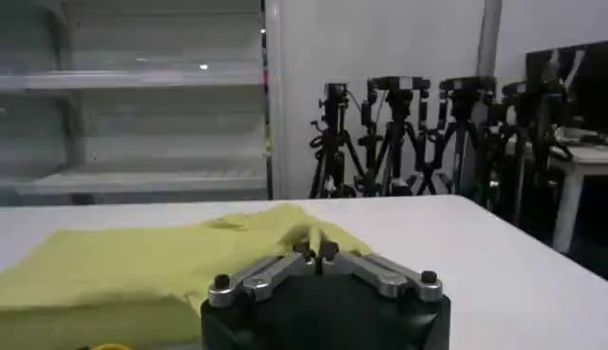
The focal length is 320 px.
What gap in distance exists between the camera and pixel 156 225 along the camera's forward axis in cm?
58.1

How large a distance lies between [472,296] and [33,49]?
66.50 inches

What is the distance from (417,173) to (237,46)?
1.00 metres

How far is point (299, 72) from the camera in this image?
1586 mm

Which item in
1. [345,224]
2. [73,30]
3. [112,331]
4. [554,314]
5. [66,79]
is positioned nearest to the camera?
[112,331]

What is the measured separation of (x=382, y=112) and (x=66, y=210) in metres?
1.12

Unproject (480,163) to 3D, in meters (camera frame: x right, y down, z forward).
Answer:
(0.660, -0.068, 1.197)

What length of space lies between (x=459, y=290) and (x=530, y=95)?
1.21 m

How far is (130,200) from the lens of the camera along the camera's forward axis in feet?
4.77

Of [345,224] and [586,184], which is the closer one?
[345,224]

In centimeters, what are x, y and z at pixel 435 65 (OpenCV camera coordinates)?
(66.9, -60.5, 163.8)

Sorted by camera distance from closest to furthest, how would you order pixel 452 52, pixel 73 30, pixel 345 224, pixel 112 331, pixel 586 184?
1. pixel 112 331
2. pixel 345 224
3. pixel 586 184
4. pixel 73 30
5. pixel 452 52

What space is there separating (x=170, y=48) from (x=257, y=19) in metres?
0.41

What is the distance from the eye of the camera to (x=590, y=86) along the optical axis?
1284 millimetres

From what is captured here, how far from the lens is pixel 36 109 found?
1235 millimetres

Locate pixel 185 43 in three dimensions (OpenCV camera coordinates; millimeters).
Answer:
(-551, -620, 1411)

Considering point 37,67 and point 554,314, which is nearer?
point 554,314

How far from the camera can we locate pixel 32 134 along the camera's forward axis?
3.969ft

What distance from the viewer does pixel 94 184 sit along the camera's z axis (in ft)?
3.66

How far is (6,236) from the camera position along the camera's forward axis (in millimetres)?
549

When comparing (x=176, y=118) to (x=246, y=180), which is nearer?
(x=246, y=180)

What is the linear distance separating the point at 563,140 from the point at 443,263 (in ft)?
5.20

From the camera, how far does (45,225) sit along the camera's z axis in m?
0.59
